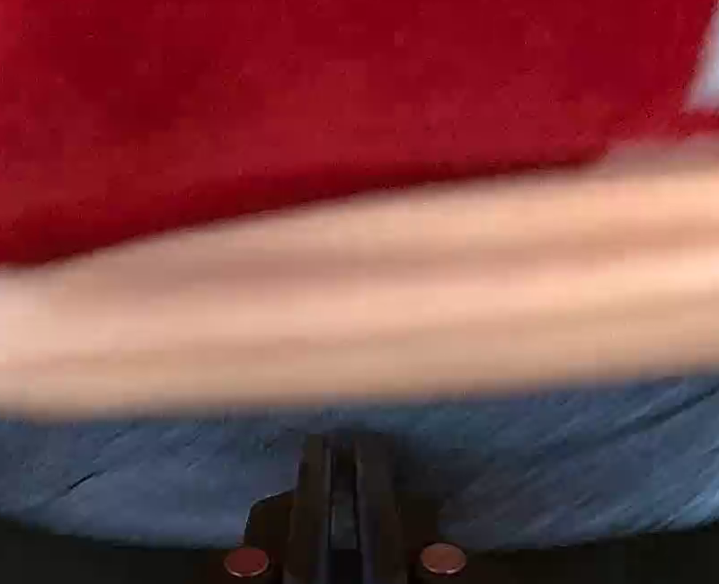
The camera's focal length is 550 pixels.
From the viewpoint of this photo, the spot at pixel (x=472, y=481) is 12.1 centimeters away.
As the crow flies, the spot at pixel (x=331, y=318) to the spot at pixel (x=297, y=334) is 0.9 centimeters.
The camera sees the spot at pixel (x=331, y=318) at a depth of 13.4 centimeters.
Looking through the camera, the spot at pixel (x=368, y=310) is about 13.4 centimeters away.
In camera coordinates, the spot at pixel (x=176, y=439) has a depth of 13.5 centimeters.
